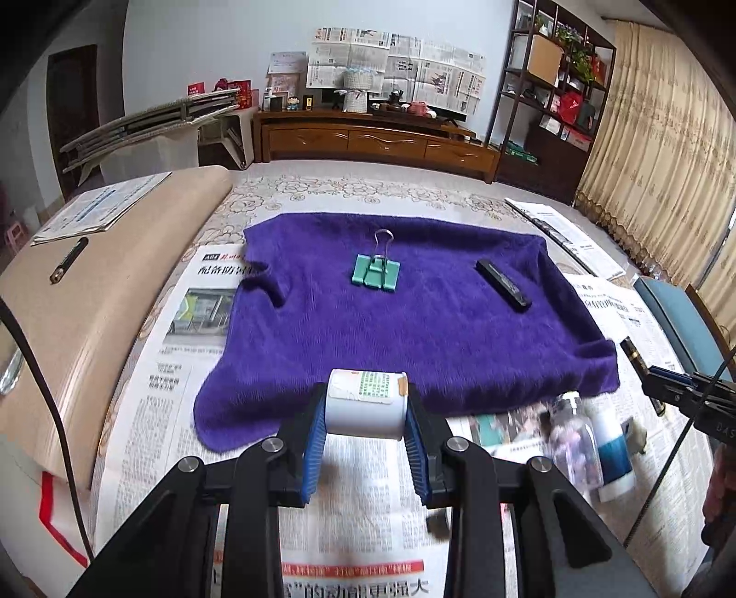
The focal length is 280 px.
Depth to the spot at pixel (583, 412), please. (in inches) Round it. 6
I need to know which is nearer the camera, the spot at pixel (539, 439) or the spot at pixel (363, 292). spot at pixel (539, 439)
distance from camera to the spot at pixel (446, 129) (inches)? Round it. 65
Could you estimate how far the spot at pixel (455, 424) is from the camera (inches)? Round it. 7
